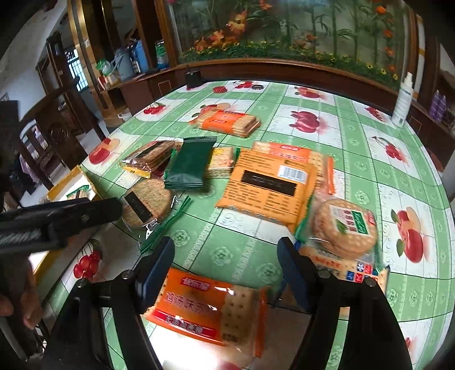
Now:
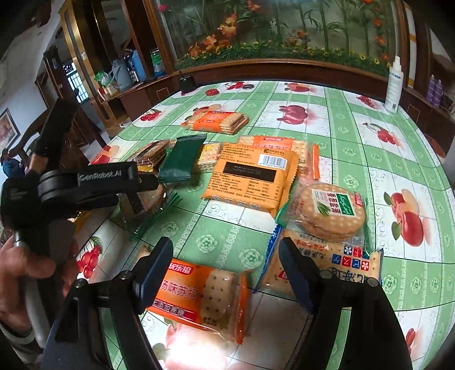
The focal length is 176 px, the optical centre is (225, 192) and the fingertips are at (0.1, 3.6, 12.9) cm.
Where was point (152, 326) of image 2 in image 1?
[164, 340]
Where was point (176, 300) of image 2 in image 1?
[194, 318]
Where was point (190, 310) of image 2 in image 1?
[209, 327]
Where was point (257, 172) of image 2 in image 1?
[277, 184]
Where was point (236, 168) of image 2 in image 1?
[254, 178]
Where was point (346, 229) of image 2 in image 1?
[362, 248]
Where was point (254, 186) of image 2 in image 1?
[273, 199]
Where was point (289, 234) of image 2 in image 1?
[308, 251]
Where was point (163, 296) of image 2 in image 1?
[178, 313]
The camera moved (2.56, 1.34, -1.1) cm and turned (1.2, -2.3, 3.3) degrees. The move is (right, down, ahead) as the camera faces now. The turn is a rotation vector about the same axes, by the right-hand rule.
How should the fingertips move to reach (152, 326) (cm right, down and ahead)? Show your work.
Same point in image 1: (164, 340)
Lens distortion: too large to triangulate
Estimated depth ≈ 12.2 cm
Right of the camera ≈ -7.0 cm
Down from the camera ≈ 12.9 cm
Offset = (right, down, depth) − fingertips = (-7.0, 12.9, 12.2) − (0.1, 3.6, 12.9) = (-7.1, 9.3, -0.7) cm
Between the fingers? no
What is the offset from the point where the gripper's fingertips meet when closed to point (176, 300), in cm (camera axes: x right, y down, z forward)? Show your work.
Same point in image 1: (194, 318)
Lens distortion: too large to triangulate
Estimated depth ≈ 12.1 cm
Right of the camera ≈ -4.0 cm
Down from the camera ≈ 9.0 cm
Offset = (right, down, depth) − fingertips = (-4.0, 9.0, 12.1) − (0.1, 3.6, 12.9) = (-4.1, 5.4, -0.8) cm
Between the fingers? no
